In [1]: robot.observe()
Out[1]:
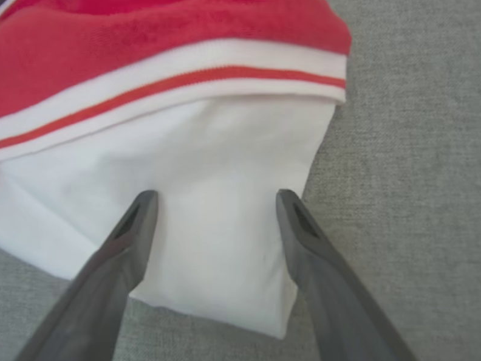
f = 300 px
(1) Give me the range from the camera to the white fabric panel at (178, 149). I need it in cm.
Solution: 9.3
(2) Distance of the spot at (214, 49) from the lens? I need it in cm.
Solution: 8.3
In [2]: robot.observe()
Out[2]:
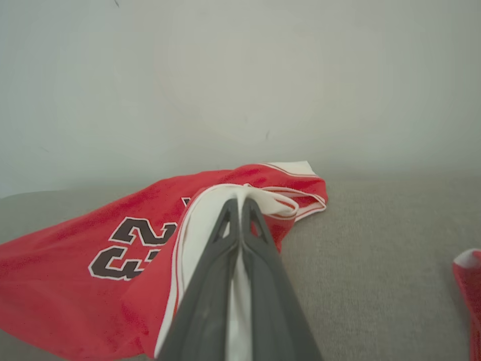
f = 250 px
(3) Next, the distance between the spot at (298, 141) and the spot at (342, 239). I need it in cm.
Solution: 24.2
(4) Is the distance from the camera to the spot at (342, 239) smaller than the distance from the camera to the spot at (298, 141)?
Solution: Yes
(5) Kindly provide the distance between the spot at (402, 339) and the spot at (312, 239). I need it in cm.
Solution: 9.9
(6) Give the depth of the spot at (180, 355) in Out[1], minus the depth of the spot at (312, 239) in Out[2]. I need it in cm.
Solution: -13.0
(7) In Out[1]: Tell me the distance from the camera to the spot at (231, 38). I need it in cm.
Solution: 8.3
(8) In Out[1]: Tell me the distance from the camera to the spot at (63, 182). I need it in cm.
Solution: 9.8
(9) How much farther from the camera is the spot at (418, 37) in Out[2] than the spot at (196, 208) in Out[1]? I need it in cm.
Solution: 18.4
